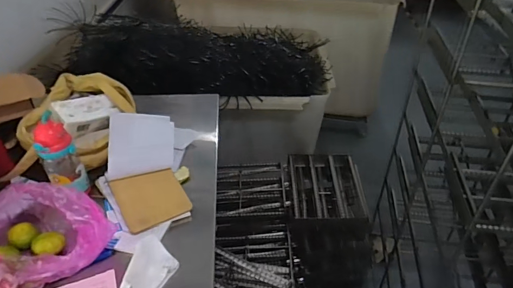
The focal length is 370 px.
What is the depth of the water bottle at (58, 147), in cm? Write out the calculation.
Endpoints: (45, 111), (85, 192)
True span ≈ 20.3 cm
Span in the image = √((85 - 45)² + (192 - 111)²) = 90 px
Distance = focal length × true span / span in the image = 370 × 20.3 / 90 = 83.5 cm
